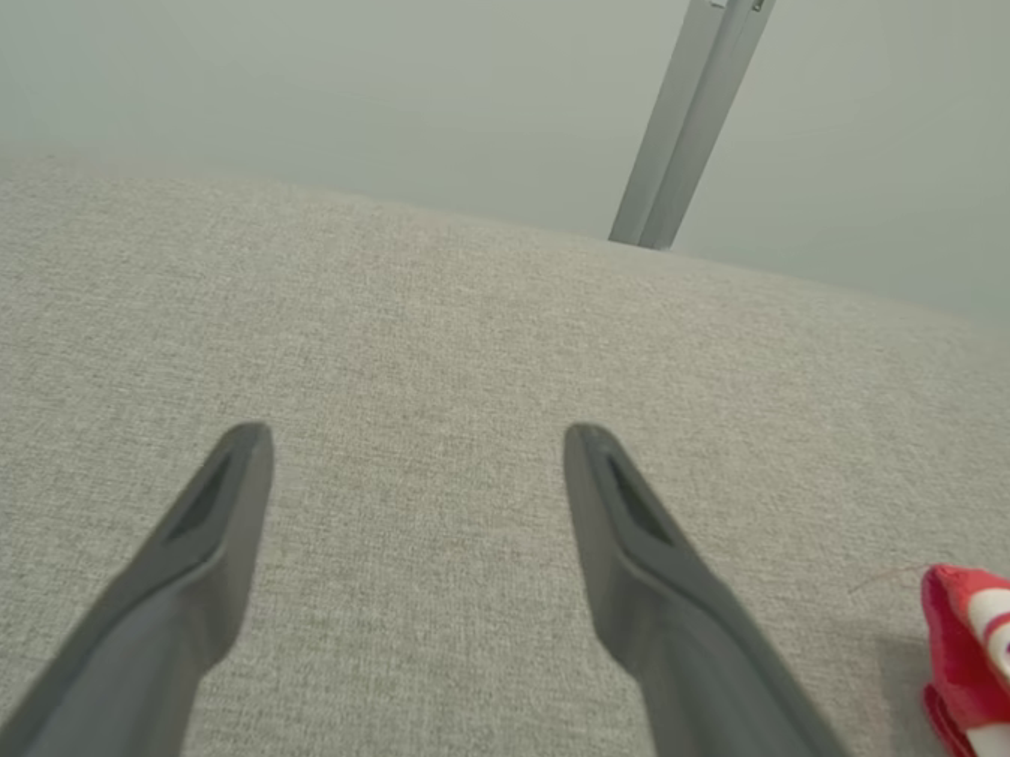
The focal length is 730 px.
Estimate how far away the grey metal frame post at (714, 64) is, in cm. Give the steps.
Real size ≈ 6.8 cm
Edge pixels: (674, 49), (743, 76)
Apparent size = √((743 - 674)² + (76 - 49)²) = 74 px
Distance = focal length × real size / apparent size = 730 × 6.8 / 74 = 67.1 cm
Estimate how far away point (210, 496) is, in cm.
8.6
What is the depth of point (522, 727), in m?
0.173
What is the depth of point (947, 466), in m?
0.275
